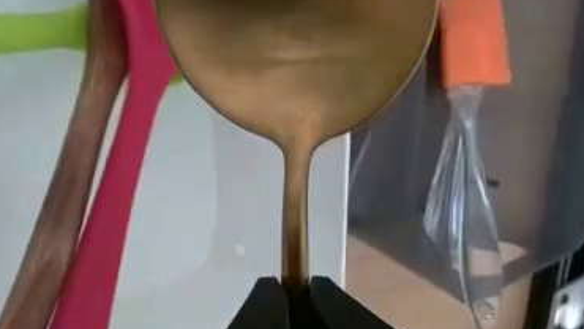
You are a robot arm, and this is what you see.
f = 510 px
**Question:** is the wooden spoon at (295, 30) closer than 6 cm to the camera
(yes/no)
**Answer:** no

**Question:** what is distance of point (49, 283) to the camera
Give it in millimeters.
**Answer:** around 126 mm

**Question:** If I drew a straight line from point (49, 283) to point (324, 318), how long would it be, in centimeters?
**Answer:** around 8.0 cm

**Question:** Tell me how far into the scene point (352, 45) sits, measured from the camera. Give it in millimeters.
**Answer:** around 96 mm

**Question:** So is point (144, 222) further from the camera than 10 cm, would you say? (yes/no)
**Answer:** yes

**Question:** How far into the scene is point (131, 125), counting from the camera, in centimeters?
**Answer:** around 14.8 cm

